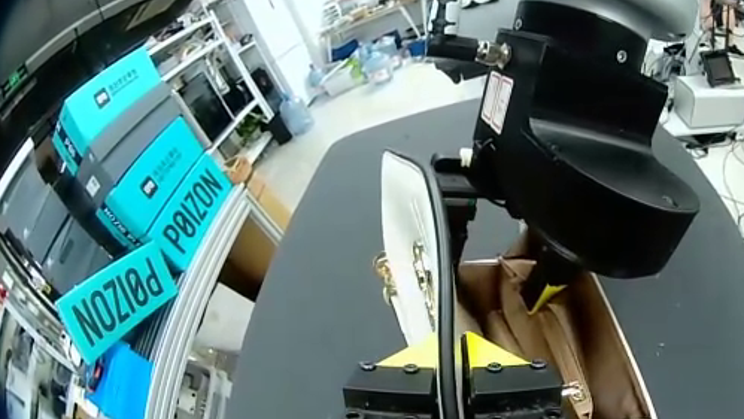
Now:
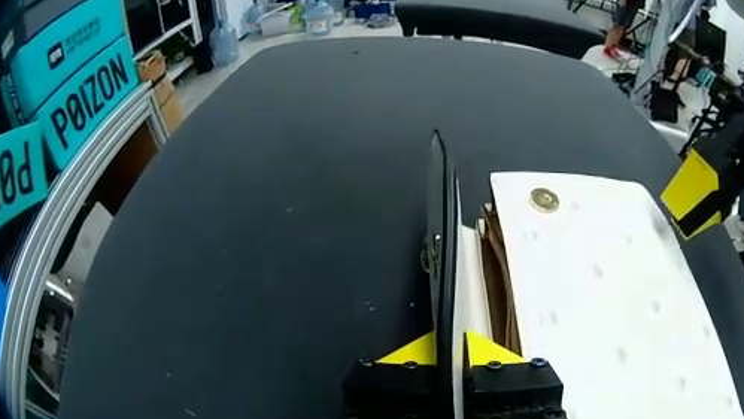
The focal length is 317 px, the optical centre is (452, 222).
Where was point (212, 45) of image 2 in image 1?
[285, 117]
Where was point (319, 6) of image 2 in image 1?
[374, 57]
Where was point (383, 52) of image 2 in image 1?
[430, 130]
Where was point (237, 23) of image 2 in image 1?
[302, 91]
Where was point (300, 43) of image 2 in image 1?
[361, 133]
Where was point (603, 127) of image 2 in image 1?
hidden
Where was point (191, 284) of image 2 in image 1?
[323, 349]
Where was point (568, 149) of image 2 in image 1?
hidden
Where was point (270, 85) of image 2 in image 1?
[347, 185]
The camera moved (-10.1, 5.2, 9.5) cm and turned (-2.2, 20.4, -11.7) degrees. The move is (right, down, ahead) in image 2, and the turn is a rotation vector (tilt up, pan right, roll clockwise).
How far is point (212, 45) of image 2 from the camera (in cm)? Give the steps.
Same point in image 1: (285, 117)
Lens distortion: too large to triangulate
Depth ~ 211.2 cm
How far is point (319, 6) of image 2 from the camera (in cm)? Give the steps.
Same point in image 1: (374, 57)
Lens distortion: too large to triangulate
Depth ~ 263.4 cm
